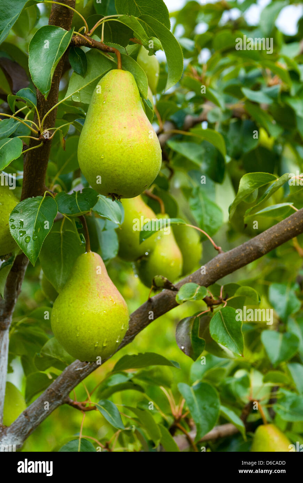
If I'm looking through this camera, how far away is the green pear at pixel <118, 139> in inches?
20.8in.
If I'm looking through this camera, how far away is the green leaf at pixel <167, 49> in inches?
22.5in.
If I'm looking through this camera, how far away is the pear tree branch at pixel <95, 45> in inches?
21.9in.
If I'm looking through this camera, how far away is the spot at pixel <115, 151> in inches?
20.7in.
